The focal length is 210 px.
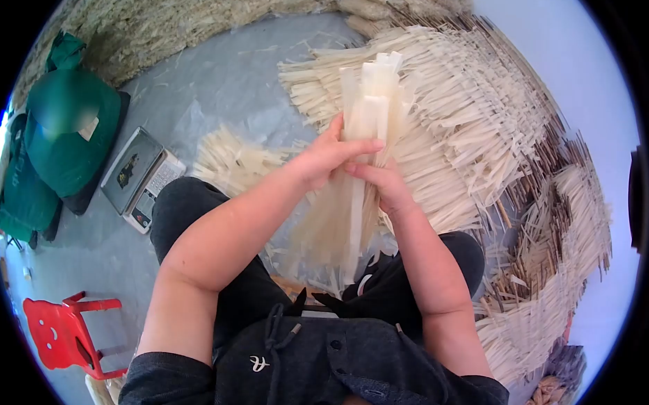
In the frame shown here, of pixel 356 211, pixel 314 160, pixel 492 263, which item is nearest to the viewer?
pixel 314 160

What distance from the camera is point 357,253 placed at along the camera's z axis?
1.080 ft

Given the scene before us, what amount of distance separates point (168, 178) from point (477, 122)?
49.59 inches

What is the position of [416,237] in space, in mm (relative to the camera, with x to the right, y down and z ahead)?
(139, 53, 300)

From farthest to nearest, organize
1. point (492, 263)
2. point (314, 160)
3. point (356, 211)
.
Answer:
point (492, 263)
point (356, 211)
point (314, 160)

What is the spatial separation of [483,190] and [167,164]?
1237 mm

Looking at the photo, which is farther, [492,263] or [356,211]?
[492,263]

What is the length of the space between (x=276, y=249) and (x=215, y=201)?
435 mm

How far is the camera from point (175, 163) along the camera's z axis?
0.675 meters

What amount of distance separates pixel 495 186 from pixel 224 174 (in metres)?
1.025

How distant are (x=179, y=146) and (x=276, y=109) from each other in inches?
17.73

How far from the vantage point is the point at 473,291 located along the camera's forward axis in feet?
1.077

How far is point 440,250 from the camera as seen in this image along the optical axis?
29.3 centimetres

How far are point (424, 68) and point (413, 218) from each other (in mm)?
794

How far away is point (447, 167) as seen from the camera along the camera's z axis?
2.367 feet

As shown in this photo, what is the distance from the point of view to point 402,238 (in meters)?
0.323

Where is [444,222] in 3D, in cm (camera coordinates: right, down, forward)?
(47.3, 8.0, 74.3)

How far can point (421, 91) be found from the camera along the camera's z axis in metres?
0.723

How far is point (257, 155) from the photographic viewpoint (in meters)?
0.718

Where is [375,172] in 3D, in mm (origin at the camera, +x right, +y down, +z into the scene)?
(71, -41, 290)

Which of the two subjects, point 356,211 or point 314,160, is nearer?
point 314,160

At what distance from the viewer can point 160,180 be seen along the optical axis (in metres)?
0.637
